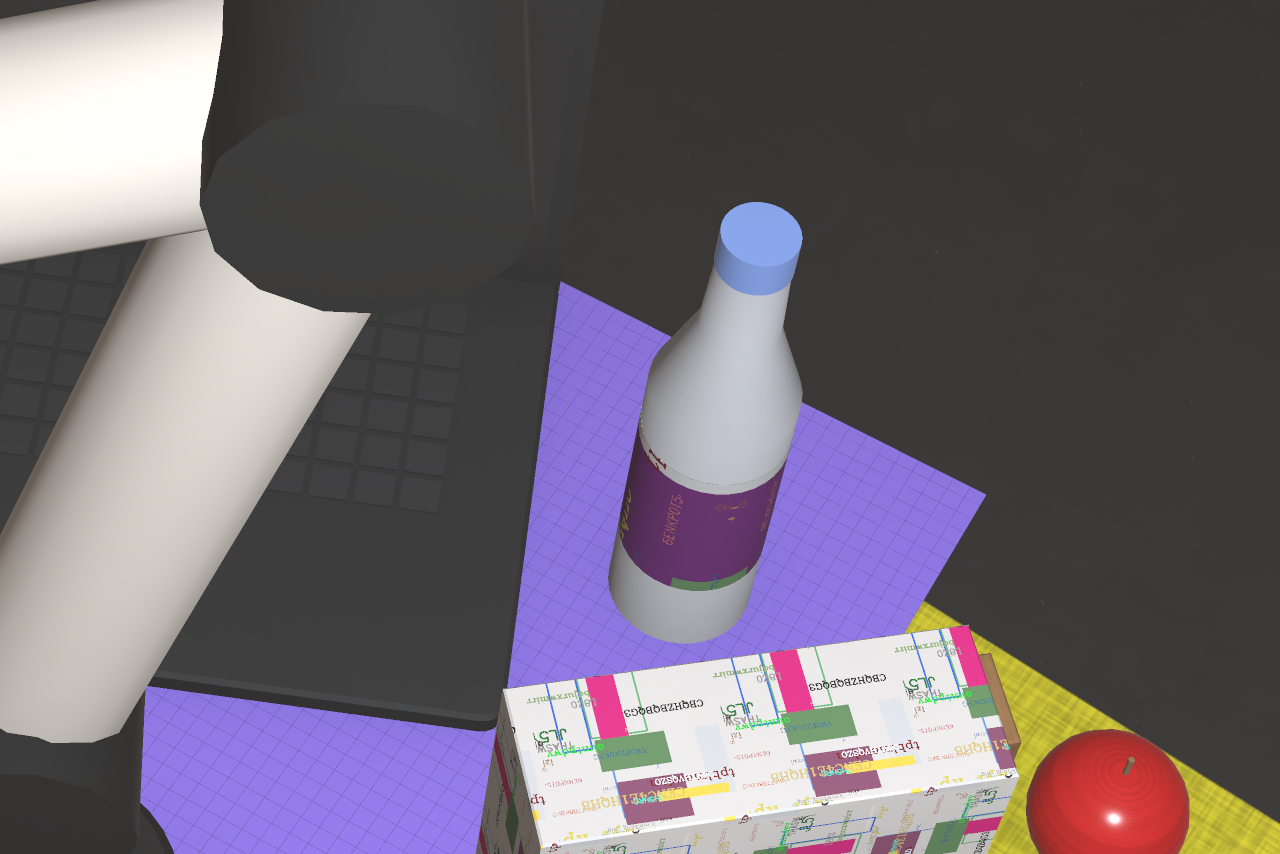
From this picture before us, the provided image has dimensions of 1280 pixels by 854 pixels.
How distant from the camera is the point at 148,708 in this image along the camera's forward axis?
1.30 metres

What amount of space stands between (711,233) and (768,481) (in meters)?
1.05

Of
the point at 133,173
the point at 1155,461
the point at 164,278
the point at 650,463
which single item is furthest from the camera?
the point at 1155,461

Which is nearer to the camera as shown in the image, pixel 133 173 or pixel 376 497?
pixel 133 173

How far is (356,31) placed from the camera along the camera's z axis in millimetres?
808

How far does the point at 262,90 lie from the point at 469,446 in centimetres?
57.9

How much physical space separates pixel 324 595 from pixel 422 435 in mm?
90

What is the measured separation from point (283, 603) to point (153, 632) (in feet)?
1.00

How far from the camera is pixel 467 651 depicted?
1.32m

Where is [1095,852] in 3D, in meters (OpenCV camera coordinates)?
(0.176, 0.165, 1.263)

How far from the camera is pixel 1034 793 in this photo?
1282mm

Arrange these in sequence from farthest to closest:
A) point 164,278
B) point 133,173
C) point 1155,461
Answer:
point 1155,461, point 164,278, point 133,173

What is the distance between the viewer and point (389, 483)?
4.465 ft

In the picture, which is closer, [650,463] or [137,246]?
[650,463]

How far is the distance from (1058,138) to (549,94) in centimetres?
110.8

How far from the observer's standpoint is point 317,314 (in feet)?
2.91

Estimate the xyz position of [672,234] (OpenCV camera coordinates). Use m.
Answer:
(0.023, -0.136, 2.305)

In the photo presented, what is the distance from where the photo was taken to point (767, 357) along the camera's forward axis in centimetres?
121.7

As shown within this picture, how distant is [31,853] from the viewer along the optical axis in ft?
3.58

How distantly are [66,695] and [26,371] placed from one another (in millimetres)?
360

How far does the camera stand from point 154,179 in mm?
843

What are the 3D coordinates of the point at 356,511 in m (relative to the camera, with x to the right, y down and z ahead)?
(-0.118, 0.035, 1.352)
